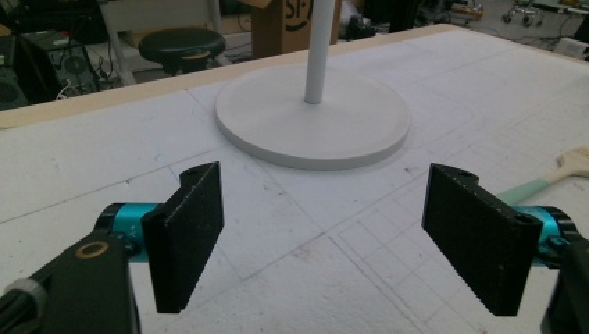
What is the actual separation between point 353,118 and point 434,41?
389mm

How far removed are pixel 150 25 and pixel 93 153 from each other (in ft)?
6.033

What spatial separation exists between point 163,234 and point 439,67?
50.5cm

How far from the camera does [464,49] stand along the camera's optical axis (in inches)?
21.64

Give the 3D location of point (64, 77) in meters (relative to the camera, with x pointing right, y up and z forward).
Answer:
(-1.043, 0.407, 1.355)

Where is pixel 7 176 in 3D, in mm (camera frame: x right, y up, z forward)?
(-227, -7, 237)

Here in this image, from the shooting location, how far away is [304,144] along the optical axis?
272 millimetres

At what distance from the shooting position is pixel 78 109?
1.070 ft

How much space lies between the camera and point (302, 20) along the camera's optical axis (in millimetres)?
1753

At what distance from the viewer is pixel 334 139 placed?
28.0 centimetres

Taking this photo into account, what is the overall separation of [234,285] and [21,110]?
0.323 metres

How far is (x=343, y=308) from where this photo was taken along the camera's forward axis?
0.553 ft

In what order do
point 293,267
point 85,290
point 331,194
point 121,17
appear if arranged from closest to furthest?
1. point 85,290
2. point 293,267
3. point 331,194
4. point 121,17

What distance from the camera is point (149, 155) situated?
0.267 metres

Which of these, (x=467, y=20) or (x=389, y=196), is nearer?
(x=389, y=196)

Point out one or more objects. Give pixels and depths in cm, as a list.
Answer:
- brush (556, 176): 26.8 cm

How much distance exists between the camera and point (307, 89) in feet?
1.059

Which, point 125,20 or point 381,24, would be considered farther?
point 381,24
